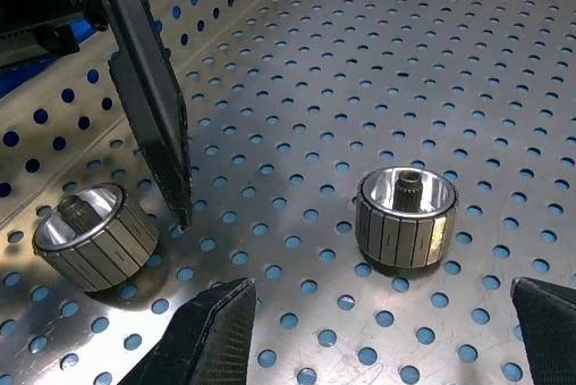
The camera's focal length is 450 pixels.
I'm curious how wide the small ribbed shiny metal roller seen at x=99, y=237 is. (in cm) Number only. -> 3.6
